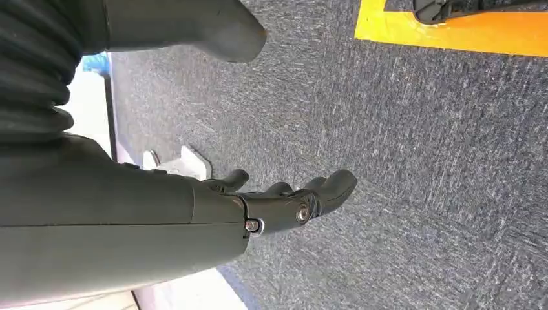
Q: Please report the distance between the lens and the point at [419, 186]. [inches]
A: 23.6
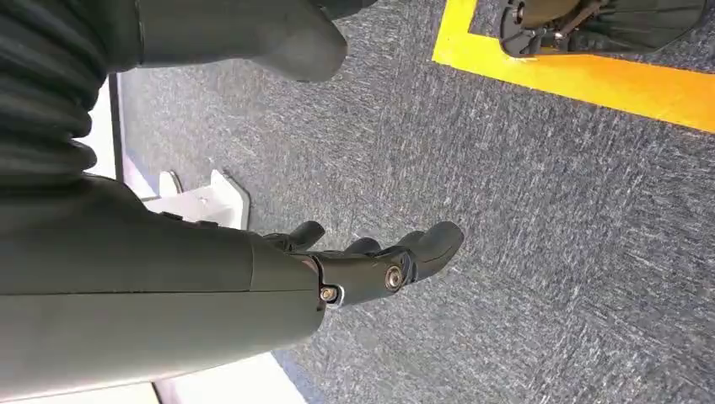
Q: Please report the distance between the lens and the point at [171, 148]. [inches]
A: 76.4
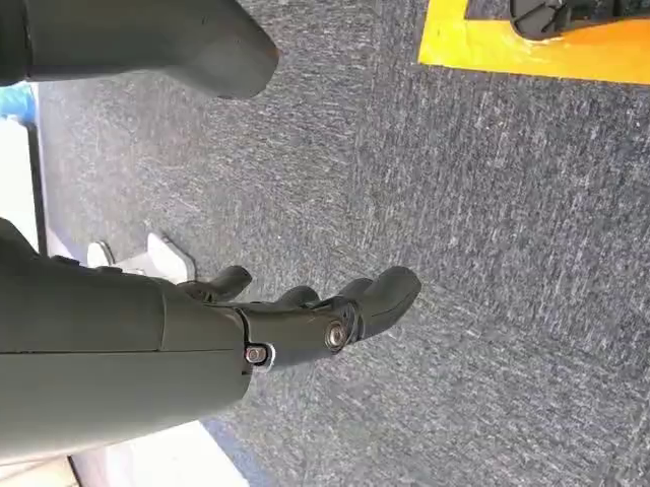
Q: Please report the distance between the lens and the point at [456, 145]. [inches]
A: 25.7
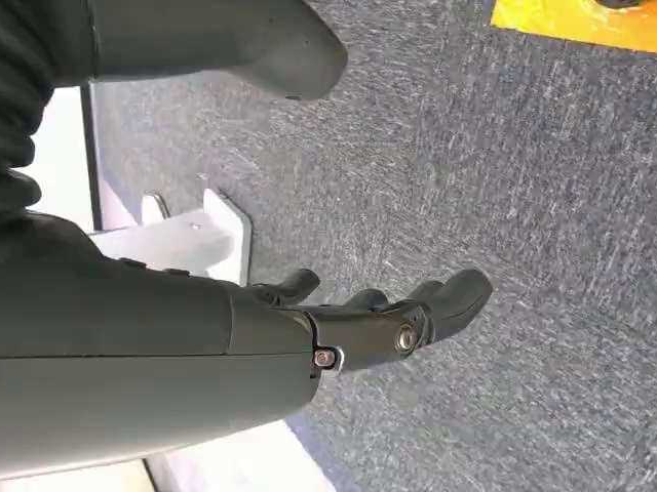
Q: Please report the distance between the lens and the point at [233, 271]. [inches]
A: 55.5
